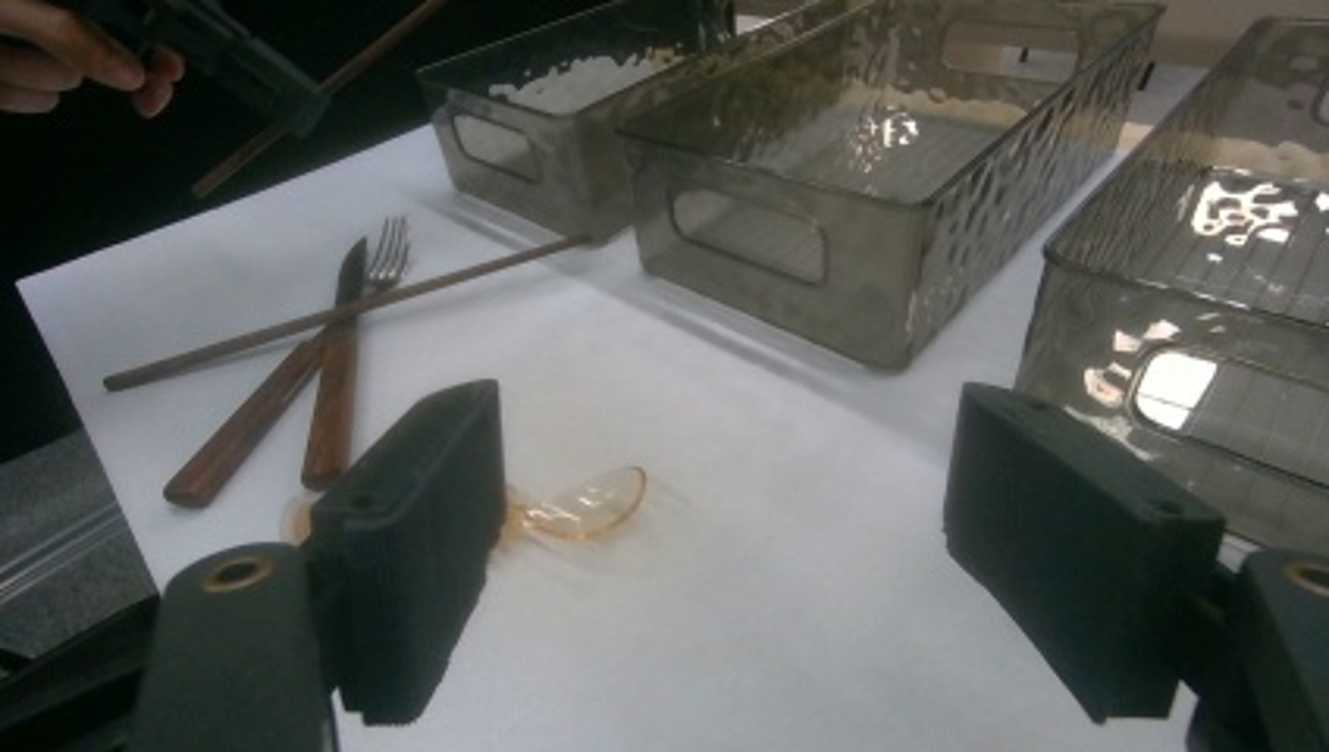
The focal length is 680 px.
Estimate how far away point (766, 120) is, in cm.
39.5
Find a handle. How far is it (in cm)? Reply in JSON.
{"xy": [205, 474], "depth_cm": 27.0}
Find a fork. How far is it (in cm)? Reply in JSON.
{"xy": [333, 405], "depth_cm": 29.2}
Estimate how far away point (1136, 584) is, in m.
0.067
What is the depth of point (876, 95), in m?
0.471
